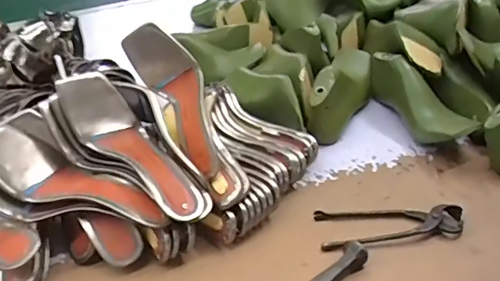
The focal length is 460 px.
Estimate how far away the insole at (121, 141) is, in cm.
54.2
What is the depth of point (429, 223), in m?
0.54
